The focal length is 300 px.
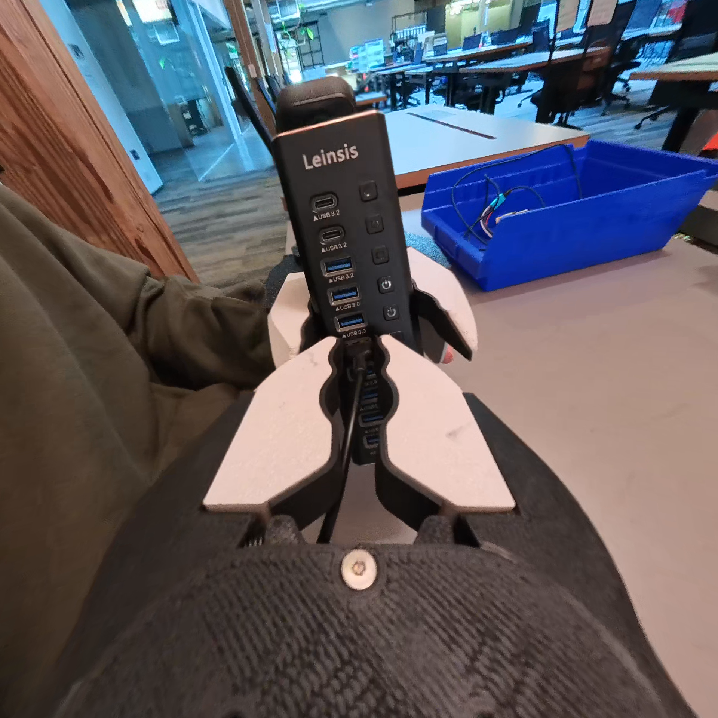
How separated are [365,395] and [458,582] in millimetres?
110

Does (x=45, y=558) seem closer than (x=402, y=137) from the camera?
Yes

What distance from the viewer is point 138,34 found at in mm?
3904

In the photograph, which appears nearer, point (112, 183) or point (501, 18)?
point (112, 183)

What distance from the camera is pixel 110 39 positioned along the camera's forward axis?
3764 millimetres

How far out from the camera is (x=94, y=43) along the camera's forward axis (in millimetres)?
3730

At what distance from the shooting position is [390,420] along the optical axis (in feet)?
0.278

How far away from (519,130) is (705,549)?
1.042m

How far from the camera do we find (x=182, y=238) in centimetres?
295.0

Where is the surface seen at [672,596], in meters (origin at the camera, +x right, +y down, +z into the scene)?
(0.181, 0.137, 0.174)

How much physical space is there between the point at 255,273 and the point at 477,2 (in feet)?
20.816

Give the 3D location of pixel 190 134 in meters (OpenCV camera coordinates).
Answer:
(-2.637, -3.508, 4.706)

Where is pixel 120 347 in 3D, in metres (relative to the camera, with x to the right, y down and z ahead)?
(-0.218, -0.011, 0.275)

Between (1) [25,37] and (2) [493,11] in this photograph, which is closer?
(1) [25,37]

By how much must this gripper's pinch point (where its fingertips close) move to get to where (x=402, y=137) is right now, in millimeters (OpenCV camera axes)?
(151, -752, 890)

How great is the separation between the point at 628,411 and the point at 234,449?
0.320 m

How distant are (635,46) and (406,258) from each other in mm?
6148

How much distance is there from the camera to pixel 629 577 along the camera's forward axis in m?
0.182

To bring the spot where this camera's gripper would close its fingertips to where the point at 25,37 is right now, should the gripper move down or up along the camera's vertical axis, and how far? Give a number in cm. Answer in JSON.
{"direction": "up", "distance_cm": 51.4}

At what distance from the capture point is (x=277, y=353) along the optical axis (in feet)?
0.462

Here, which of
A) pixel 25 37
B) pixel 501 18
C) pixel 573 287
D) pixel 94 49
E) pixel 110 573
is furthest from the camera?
pixel 501 18

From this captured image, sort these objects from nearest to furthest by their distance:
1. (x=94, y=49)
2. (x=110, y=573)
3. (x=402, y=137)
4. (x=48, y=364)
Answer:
(x=110, y=573)
(x=48, y=364)
(x=402, y=137)
(x=94, y=49)

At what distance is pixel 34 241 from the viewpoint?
0.250 meters

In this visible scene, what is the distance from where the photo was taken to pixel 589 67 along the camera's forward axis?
8.316 feet

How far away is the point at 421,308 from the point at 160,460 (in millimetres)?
243

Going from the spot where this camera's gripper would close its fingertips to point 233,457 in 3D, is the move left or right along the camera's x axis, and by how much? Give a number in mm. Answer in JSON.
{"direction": "left", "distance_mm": 31}

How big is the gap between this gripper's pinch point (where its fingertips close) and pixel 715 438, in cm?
29.7
